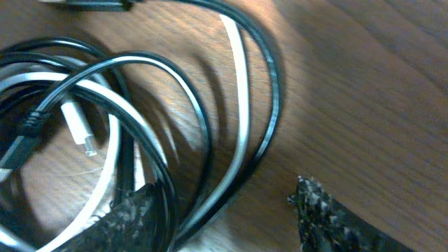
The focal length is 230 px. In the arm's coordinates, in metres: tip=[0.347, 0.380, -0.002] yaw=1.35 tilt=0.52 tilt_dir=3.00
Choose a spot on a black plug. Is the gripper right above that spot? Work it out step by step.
Black plug: pixel (21, 143)
Where the gripper would land: (222, 205)
Error right in the picture ≈ -0.085 m
Error up in the picture ≈ 0.027 m
Picture right, in the arm's axes = (cos(yaw), sin(yaw)) = (cos(1.35), sin(1.35)) = (0.219, 0.976)
Picture up, in the arm's axes = (-sin(yaw), cos(yaw)) = (-0.976, 0.219)
Move = error right × picture right + error up × picture up = -0.085 × (0.219, 0.976) + 0.027 × (-0.976, 0.219) = (-0.045, -0.077) m
New position = tip + move = (0.347, 0.380) + (-0.045, -0.077) = (0.302, 0.303) m
Distance to move = √((-0.045)² + (-0.077)²) = 0.089 m
Lined up (within 0.02 m)? 0.089 ≥ 0.02, so no
